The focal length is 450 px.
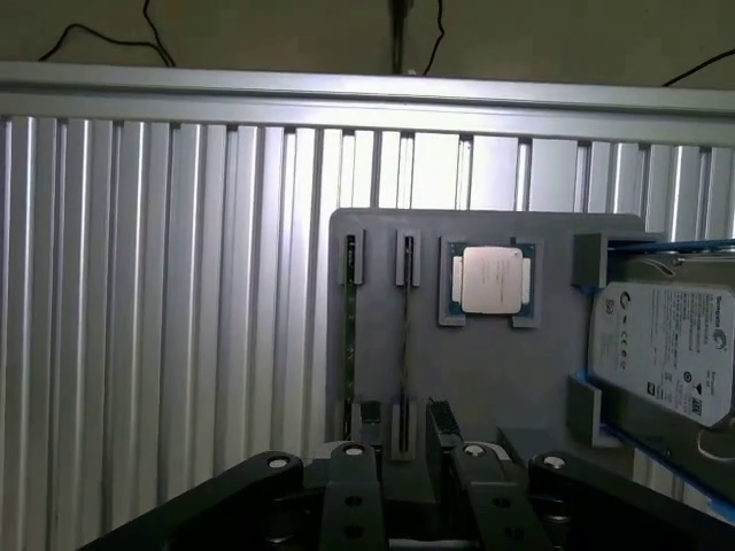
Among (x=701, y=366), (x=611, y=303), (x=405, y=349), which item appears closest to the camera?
(x=701, y=366)

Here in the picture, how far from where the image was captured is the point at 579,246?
0.287 metres

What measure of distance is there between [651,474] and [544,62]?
1.044 metres

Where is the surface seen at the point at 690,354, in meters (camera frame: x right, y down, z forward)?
(0.144, 0.033, 0.199)

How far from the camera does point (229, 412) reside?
31.1 centimetres

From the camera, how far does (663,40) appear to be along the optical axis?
1.079 metres

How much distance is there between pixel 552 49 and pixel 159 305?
1.132m

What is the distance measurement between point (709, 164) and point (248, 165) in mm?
310

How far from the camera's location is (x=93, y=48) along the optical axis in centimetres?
113.1

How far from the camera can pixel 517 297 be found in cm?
28.5

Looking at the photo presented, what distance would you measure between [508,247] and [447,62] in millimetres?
955

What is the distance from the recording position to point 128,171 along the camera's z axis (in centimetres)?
31.1

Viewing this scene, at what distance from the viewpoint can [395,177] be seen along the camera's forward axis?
1.000 ft

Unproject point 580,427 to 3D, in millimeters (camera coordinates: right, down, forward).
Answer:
(133, 91, 278)

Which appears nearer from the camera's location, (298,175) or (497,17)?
(298,175)

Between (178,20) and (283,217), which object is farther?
(178,20)

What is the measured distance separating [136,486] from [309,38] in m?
1.084

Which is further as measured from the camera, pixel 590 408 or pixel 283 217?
pixel 283 217

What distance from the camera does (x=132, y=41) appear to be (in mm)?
1127

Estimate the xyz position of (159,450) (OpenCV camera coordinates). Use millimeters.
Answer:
(-145, 119, 313)

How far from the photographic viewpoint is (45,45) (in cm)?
113.6

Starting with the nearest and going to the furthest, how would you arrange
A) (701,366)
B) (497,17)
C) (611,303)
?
(701,366)
(611,303)
(497,17)

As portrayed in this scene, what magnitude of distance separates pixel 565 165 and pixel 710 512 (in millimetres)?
255
